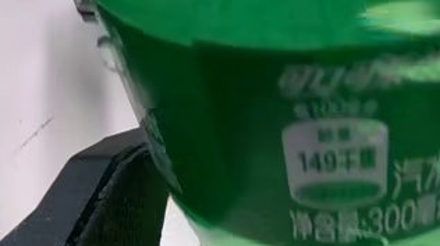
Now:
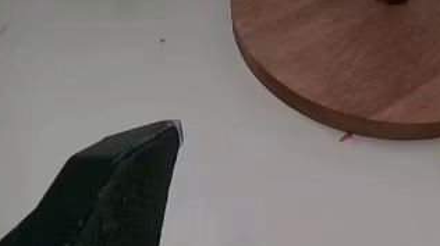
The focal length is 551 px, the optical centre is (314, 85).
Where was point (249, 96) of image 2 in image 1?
hidden
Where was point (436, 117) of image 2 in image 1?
out of view
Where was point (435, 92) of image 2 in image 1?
out of view
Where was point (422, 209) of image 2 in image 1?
out of view
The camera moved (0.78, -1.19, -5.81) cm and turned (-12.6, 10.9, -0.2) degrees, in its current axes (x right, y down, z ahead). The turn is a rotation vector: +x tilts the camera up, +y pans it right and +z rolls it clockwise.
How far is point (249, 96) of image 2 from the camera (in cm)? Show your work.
Match in image 1: hidden, so can't triangulate
Depth ≈ 22.2 cm
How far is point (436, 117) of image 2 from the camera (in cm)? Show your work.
Match in image 1: out of view, so can't triangulate
Depth ≈ 21.0 cm
